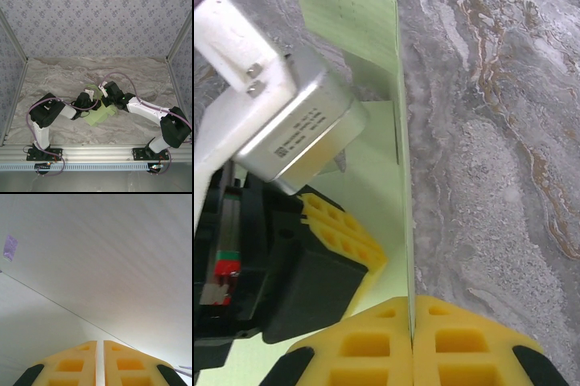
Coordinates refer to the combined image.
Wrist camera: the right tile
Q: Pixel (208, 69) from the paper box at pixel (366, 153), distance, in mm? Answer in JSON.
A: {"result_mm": 136}
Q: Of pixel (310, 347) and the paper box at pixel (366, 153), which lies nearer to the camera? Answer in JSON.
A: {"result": "pixel (310, 347)"}
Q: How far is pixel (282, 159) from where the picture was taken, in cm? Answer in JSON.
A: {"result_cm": 10.2}
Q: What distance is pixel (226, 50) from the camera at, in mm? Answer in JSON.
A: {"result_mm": 110}
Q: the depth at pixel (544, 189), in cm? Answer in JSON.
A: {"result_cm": 22.4}
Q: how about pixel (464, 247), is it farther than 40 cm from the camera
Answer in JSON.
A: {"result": false}
